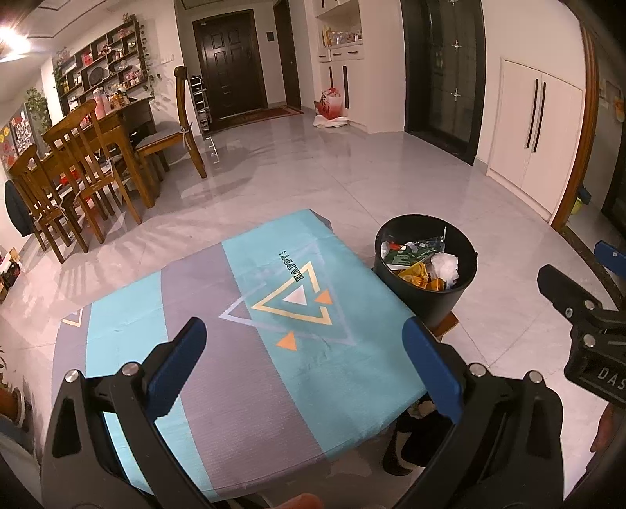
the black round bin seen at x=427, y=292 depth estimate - 0.354m
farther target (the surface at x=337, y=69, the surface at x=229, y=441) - the surface at x=337, y=69
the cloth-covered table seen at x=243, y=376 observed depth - 0.316m
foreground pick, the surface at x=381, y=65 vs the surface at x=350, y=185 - the surface at x=350, y=185
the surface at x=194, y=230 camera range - 1.170m
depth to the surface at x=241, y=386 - 0.303m
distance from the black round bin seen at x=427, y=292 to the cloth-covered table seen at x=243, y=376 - 0.317m
